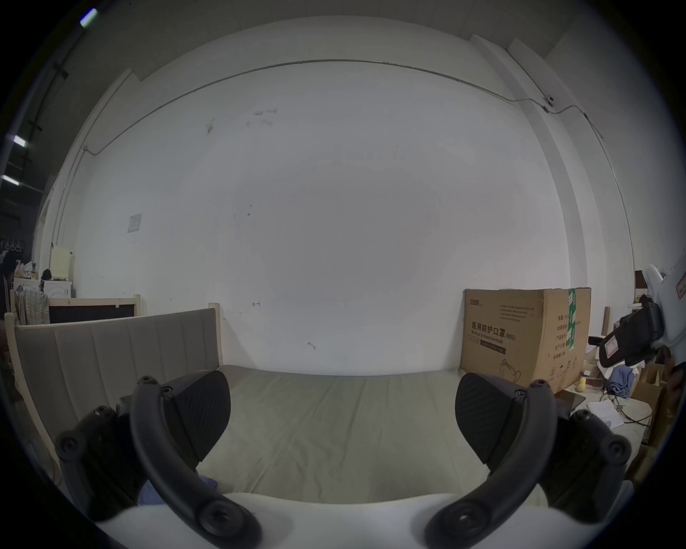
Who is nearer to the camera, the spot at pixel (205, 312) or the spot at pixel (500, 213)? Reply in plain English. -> The spot at pixel (205, 312) is closest.
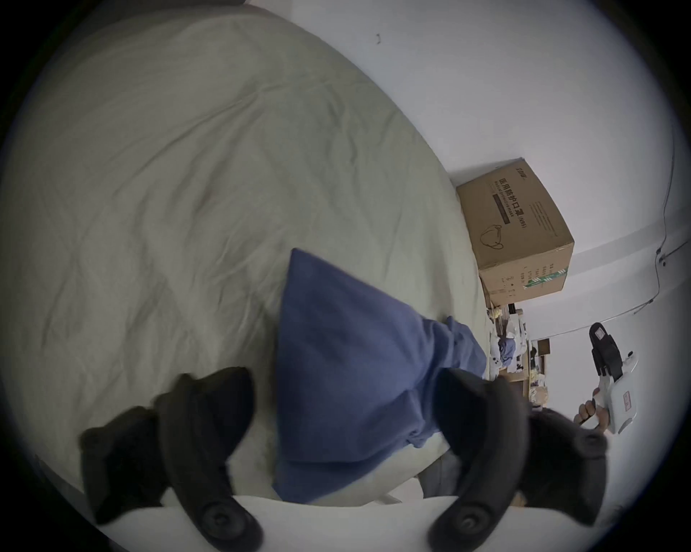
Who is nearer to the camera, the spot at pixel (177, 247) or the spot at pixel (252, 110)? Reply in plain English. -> The spot at pixel (177, 247) is closest.
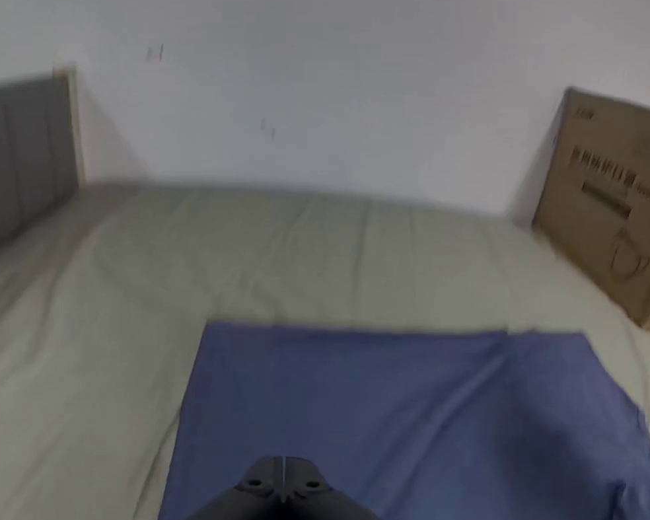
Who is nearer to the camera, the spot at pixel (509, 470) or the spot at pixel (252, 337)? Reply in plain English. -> The spot at pixel (509, 470) is closest.
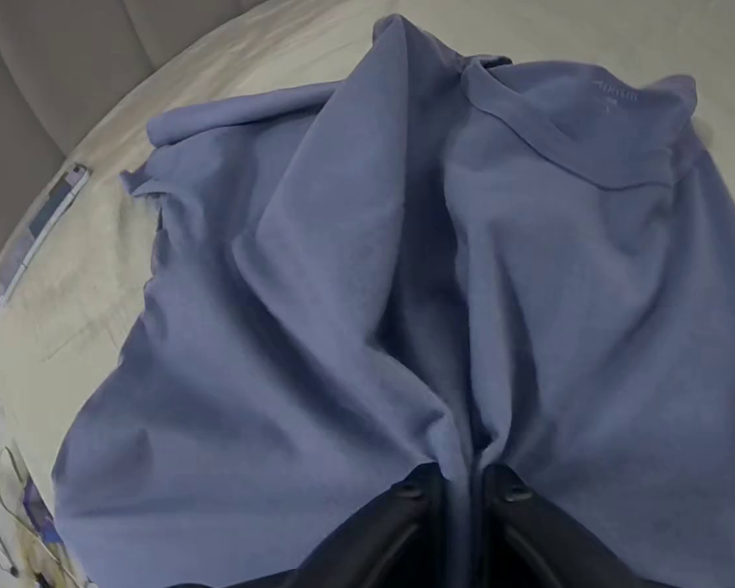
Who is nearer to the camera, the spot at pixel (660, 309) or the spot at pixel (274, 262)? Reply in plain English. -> The spot at pixel (660, 309) is closest.
